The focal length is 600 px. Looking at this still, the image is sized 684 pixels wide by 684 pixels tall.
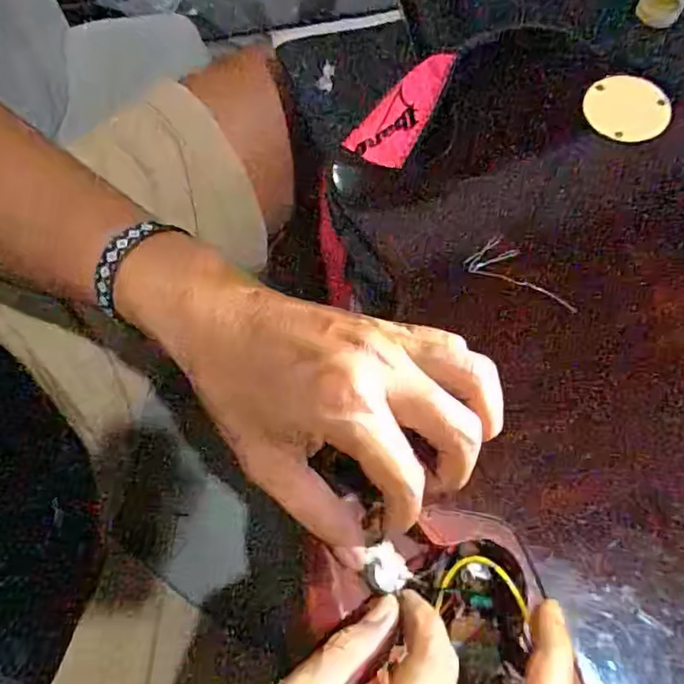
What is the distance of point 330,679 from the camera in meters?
0.235

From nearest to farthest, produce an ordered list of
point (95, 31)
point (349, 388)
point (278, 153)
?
point (349, 388) → point (278, 153) → point (95, 31)

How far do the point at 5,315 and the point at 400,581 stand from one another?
0.341 m

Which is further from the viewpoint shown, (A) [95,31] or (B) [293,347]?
(A) [95,31]

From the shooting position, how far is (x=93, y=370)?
0.474m

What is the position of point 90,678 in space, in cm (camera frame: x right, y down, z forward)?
(-16.6, 22.3, 41.6)

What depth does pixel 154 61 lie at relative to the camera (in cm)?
65.9

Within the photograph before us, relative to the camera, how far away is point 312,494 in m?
0.264

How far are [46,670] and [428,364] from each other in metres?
0.333

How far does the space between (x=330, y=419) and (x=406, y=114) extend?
254 millimetres

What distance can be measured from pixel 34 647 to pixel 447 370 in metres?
0.338

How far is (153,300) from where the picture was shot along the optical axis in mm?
267

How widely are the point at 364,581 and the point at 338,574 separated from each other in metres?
0.012

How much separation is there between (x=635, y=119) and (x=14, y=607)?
0.497 metres

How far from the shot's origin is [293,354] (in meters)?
0.236

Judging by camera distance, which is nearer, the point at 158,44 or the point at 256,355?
the point at 256,355

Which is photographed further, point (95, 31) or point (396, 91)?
point (95, 31)

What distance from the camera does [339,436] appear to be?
229 millimetres

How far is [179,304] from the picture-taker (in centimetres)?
26.5

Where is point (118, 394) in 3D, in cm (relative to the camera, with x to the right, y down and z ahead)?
(-17.5, 4.1, 48.2)

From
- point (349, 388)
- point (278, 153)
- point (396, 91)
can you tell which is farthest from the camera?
point (278, 153)

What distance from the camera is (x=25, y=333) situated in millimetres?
449

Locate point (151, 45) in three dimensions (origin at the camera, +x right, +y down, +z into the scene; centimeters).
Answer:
(-20.5, -31.9, 64.4)
